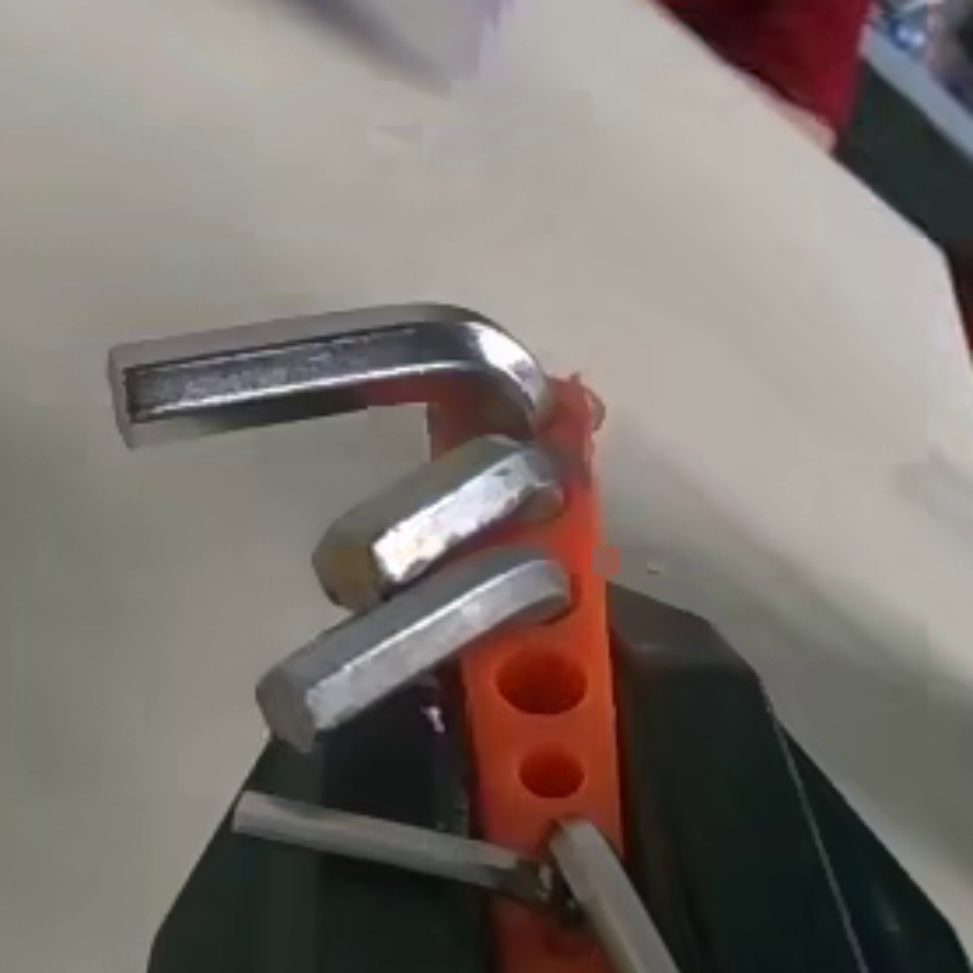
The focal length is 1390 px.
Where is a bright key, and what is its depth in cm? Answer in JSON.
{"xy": [299, 369], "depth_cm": 8.2}
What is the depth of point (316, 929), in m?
0.06
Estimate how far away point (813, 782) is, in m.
0.07
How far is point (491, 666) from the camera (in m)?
0.07
